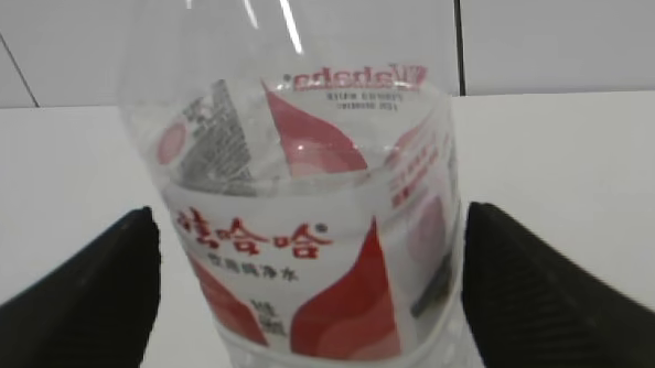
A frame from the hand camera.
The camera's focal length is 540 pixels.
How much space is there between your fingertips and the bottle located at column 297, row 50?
~0.303 metres

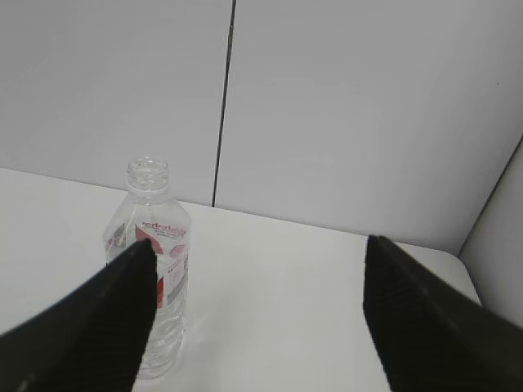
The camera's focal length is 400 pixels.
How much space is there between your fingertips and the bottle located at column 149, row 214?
~0.197 metres

